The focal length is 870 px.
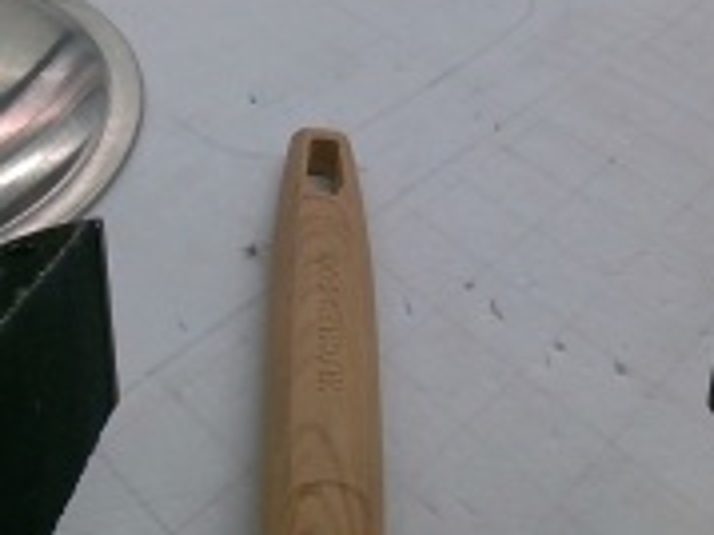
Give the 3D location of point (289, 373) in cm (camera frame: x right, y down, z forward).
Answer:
(-1.3, 2.0, 17.0)

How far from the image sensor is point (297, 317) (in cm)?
17.8

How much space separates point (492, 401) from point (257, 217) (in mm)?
74

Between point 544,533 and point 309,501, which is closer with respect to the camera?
point 309,501

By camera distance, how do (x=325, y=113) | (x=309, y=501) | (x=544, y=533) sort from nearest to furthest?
(x=309, y=501)
(x=544, y=533)
(x=325, y=113)

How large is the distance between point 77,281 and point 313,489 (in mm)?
71

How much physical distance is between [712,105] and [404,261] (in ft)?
0.41

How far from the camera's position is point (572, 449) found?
185 mm

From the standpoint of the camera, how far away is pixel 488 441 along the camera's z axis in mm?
184

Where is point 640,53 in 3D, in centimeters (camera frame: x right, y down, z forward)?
(9.4, -7.1, 28.8)

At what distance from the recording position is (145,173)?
0.22m

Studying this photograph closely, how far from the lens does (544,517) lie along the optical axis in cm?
17.4

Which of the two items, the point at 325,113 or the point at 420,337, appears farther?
the point at 325,113

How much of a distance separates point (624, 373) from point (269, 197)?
97 mm

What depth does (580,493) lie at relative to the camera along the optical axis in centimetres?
17.8

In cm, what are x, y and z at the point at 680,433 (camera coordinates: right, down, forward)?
(7.0, 3.6, 19.1)

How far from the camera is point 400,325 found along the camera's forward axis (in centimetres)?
20.2

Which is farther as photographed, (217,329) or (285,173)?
(285,173)

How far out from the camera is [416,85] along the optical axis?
26.2 cm

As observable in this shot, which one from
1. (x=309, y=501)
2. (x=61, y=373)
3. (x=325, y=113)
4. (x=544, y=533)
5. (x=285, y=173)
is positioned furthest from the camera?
(x=325, y=113)

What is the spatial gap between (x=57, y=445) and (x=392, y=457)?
100 mm

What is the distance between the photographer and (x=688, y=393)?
0.650ft

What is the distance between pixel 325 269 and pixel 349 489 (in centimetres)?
5.2
